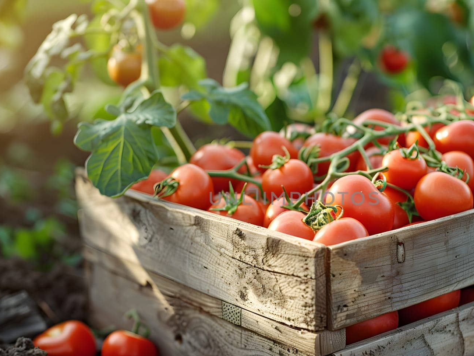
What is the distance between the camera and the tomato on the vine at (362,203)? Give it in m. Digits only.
0.706
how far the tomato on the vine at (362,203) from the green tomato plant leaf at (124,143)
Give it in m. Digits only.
0.234
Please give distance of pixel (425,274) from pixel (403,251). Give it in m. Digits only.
0.033
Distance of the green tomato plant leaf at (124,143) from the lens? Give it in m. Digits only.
0.797
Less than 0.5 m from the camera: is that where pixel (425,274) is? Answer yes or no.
no
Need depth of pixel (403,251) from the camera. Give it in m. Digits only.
0.689
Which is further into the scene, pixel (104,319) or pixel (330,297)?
pixel (104,319)
